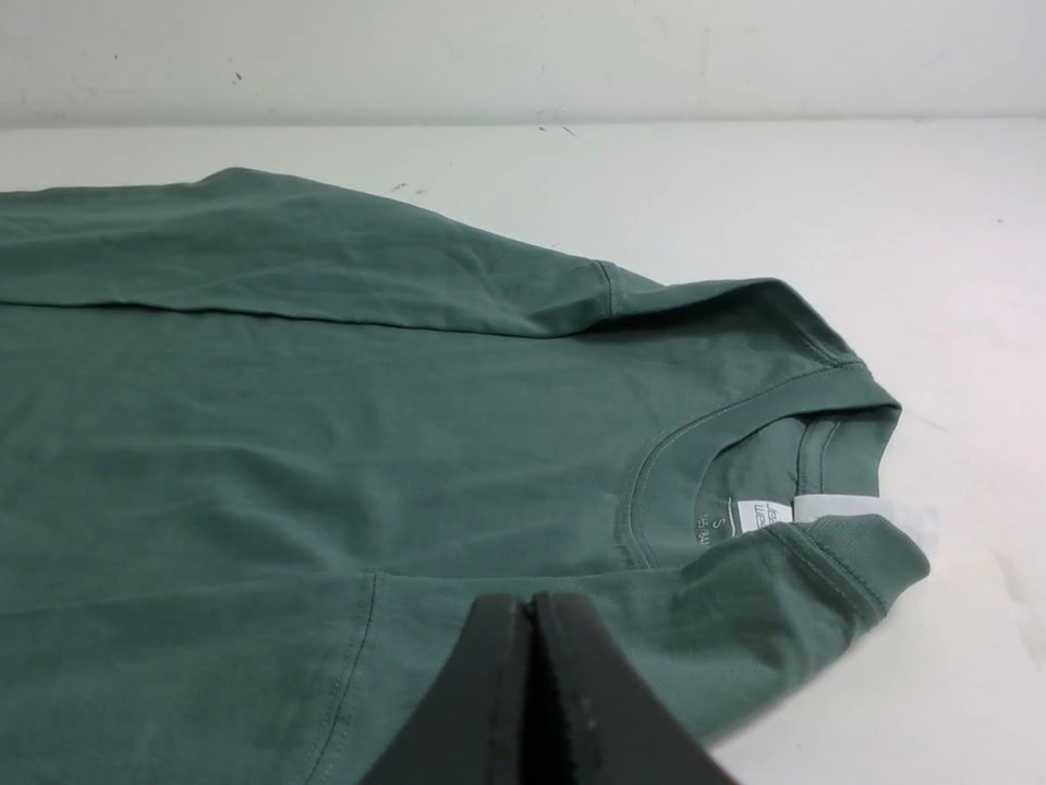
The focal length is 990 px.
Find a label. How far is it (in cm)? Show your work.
Location: (767, 512)
Edges: (731, 517), (791, 517)
Size in the image = 791 - 731 = 60 px
Actual size ≈ 2.1 cm
Depth = focal length × actual size / size in the image = 990 × 2.1 / 60 = 34.6 cm
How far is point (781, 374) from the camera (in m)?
0.426
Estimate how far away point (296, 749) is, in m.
0.274
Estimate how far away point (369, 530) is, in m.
0.351
